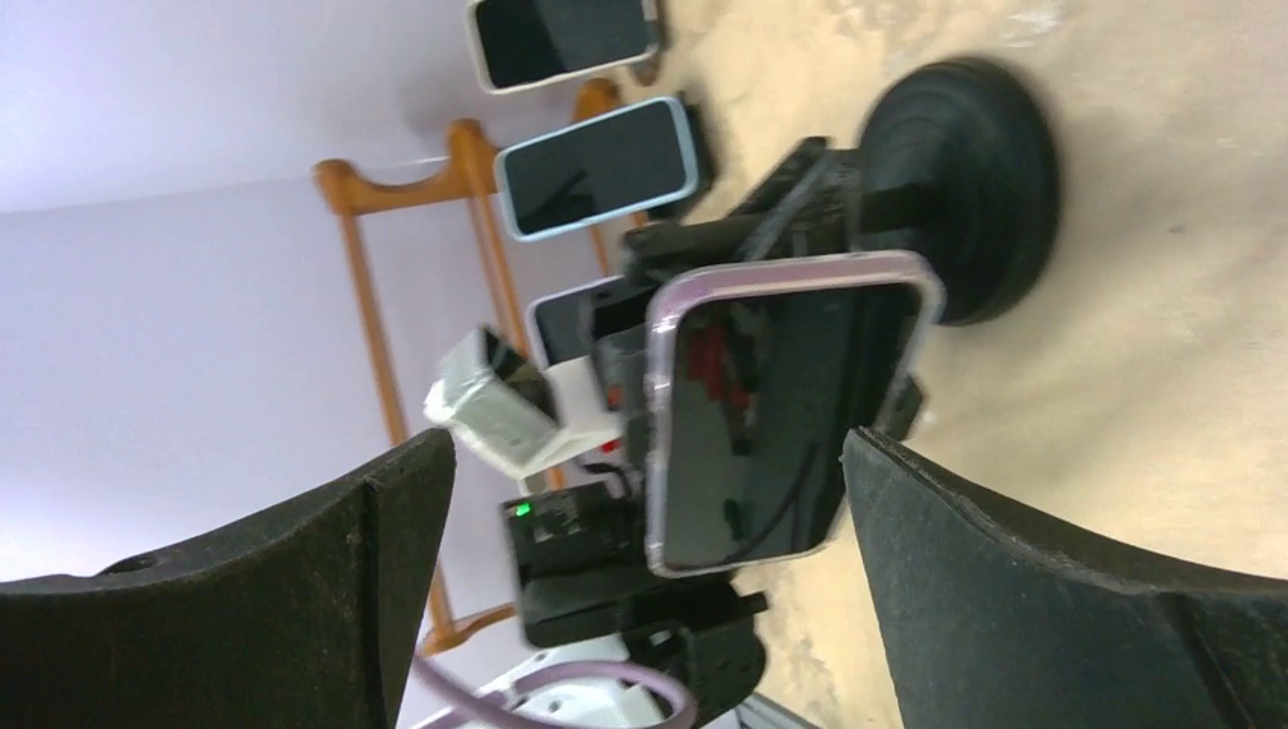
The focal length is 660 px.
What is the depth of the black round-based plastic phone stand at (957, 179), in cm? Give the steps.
Real size ≈ 10.6 cm
Edge pixels: (954, 59), (962, 323)
Size in the image = √((962 - 954)² + (323 - 59)²) = 264 px
Depth = focal length × real size / size in the image = 660 × 10.6 / 264 = 26.5 cm
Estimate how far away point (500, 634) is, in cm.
72.7
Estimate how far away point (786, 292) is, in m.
0.162
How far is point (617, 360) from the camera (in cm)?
24.3
